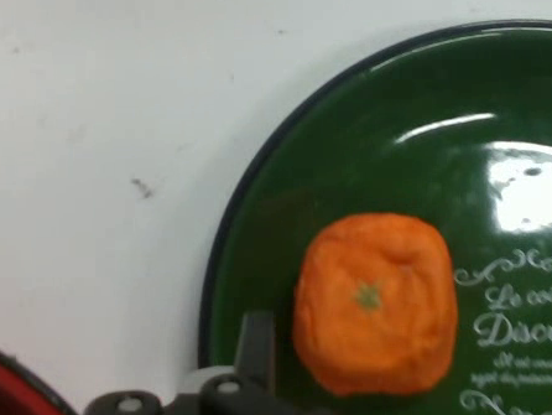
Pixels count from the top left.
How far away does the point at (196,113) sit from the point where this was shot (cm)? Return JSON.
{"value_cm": 30.5}
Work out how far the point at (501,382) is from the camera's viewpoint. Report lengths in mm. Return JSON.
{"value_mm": 264}
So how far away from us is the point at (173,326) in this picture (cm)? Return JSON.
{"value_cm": 28.4}
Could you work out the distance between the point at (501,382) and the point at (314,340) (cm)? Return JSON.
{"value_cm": 7.2}
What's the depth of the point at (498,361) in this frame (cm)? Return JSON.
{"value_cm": 26.6}
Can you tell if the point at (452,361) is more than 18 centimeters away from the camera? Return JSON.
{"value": true}
